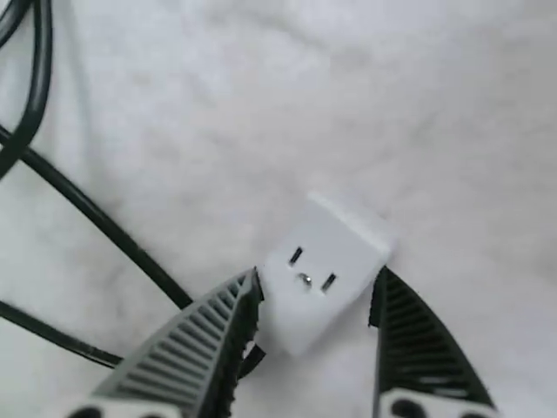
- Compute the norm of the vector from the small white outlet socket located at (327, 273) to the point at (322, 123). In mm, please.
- About 49mm
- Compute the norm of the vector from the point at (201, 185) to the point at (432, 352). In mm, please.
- About 85mm
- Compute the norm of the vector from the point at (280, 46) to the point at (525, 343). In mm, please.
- About 127mm
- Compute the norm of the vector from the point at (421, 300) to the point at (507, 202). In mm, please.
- About 44mm
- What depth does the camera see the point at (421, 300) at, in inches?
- About 4.2in
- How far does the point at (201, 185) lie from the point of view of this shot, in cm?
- About 13.3cm
